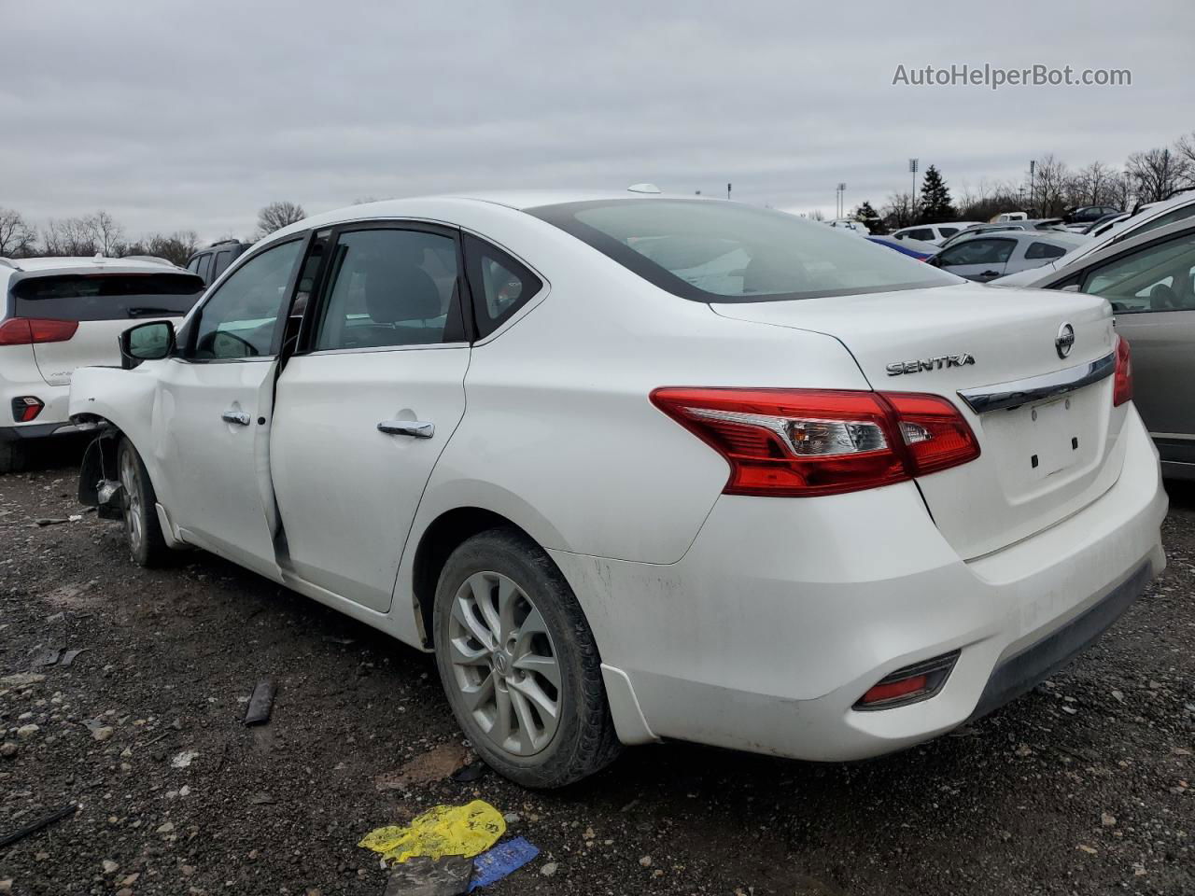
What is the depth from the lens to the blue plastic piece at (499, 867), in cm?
246.7
